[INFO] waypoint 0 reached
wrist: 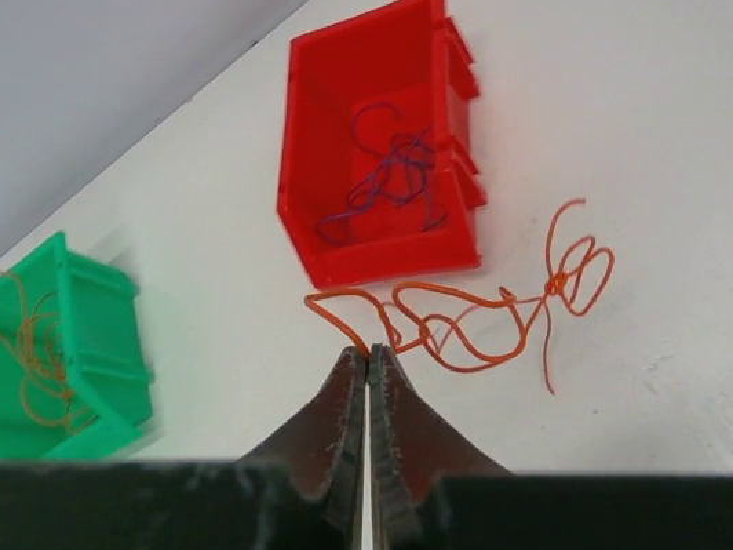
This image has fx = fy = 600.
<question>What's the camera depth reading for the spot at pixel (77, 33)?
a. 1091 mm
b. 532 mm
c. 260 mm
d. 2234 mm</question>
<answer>b</answer>
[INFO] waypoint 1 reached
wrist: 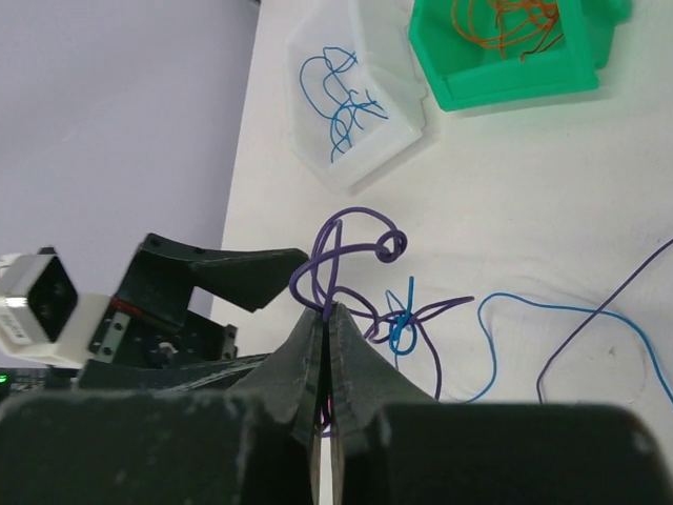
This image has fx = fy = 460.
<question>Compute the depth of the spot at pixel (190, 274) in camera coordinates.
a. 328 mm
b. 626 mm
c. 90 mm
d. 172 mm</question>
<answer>a</answer>
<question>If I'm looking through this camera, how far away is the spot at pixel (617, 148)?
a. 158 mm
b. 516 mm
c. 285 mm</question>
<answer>c</answer>
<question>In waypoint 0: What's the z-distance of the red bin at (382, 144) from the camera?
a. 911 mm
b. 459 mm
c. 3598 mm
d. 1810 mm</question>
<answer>b</answer>
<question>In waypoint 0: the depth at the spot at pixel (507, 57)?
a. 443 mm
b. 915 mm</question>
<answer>a</answer>
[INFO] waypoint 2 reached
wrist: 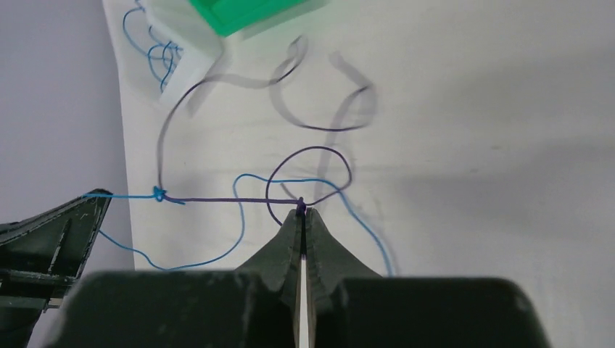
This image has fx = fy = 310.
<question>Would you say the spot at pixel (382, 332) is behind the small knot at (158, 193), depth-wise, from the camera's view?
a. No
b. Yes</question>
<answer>a</answer>
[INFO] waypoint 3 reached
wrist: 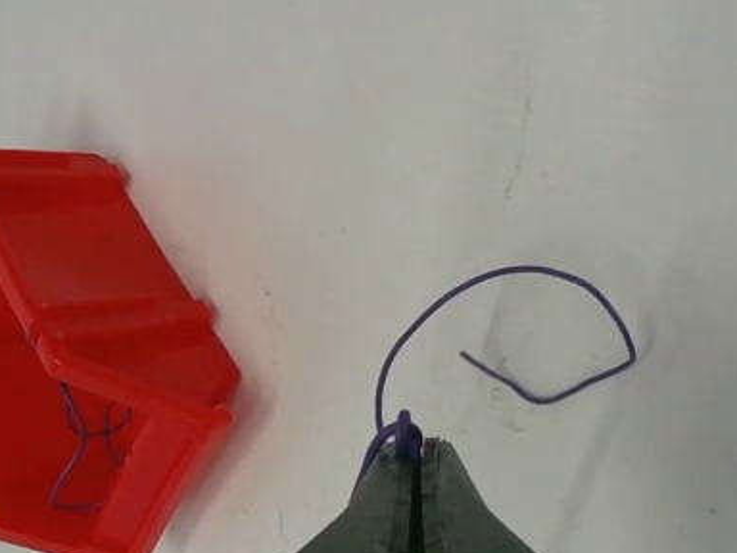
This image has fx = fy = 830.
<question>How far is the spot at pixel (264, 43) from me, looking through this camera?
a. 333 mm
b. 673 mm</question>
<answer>a</answer>
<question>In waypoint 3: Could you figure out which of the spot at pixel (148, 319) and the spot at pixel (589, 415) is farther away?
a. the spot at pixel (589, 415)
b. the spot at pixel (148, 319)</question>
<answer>b</answer>
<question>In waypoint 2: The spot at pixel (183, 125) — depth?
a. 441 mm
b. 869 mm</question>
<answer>a</answer>
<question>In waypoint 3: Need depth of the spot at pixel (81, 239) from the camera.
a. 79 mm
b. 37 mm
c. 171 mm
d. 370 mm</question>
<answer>d</answer>
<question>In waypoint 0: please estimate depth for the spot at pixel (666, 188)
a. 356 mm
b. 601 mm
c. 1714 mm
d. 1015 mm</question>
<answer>a</answer>
